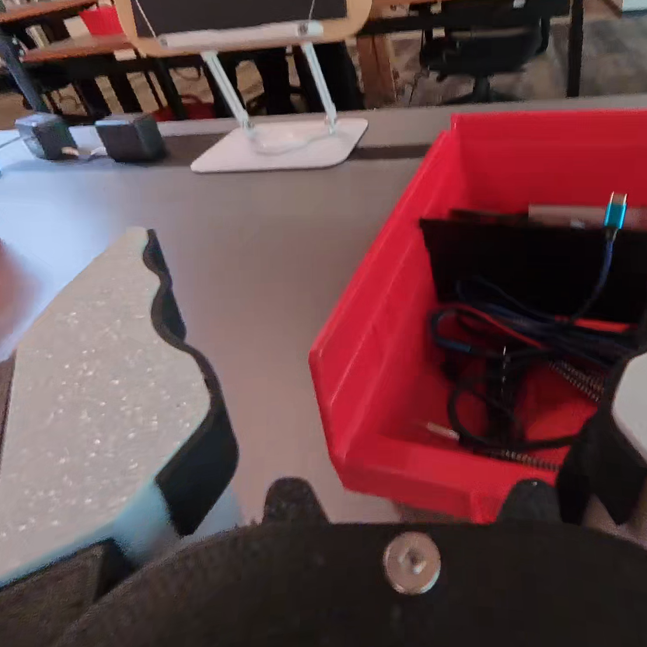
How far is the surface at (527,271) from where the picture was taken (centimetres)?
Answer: 28.1 cm, roughly.
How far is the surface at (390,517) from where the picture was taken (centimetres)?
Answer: 25.3 cm, roughly.
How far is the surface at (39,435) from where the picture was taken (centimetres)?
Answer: 7.9 cm, roughly.
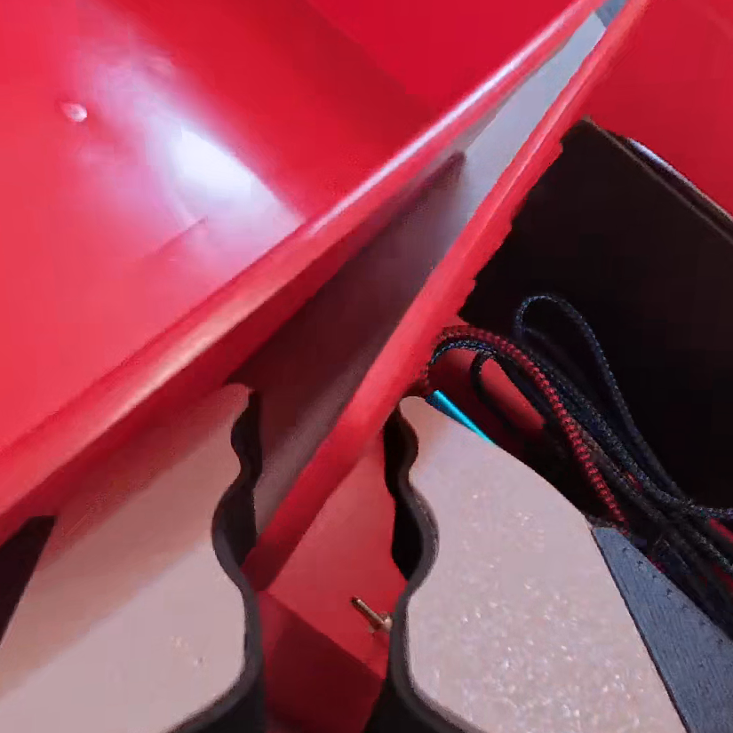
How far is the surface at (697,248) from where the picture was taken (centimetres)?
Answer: 21.3 cm, roughly.
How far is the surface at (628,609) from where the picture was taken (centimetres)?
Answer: 8.1 cm, roughly.
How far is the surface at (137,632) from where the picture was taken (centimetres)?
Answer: 7.4 cm, roughly.
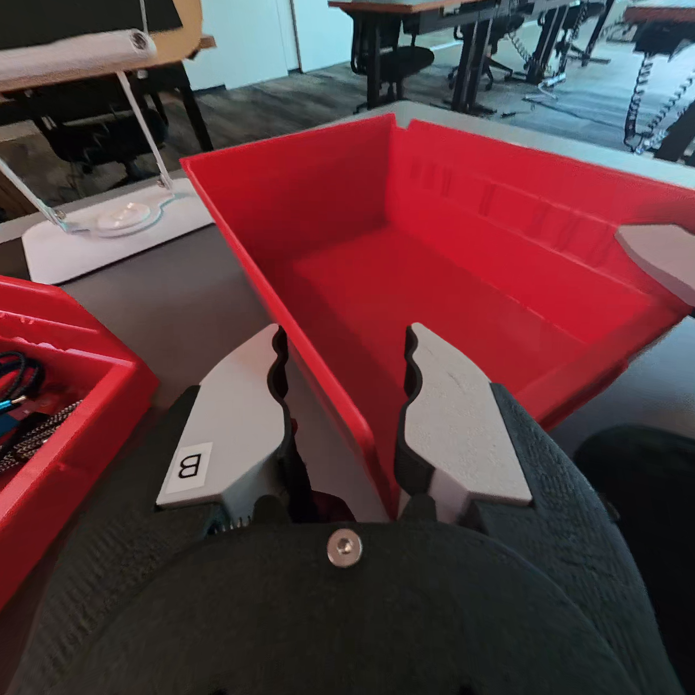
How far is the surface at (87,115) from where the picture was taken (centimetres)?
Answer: 116.3 cm, roughly.
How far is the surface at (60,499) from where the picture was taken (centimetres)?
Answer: 15.2 cm, roughly.
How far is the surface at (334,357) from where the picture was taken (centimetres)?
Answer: 23.0 cm, roughly.
